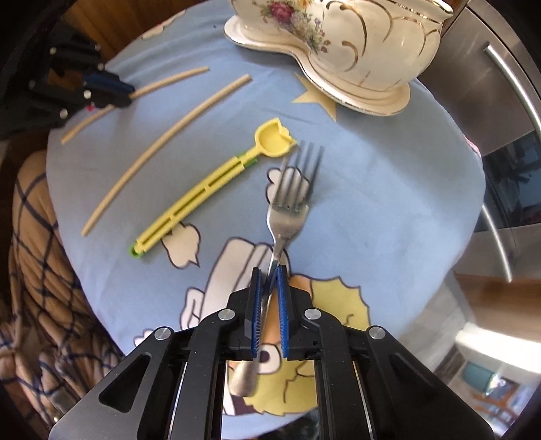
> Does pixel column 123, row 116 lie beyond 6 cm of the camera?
Yes.
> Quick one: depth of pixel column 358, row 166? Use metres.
0.137 m.
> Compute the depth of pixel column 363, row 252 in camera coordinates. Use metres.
0.130 m.
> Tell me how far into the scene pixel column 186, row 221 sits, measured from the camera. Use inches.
5.1 in.
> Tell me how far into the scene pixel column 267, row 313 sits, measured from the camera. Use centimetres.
12.4 cm.
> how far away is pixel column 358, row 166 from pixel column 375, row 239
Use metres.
0.053 m.
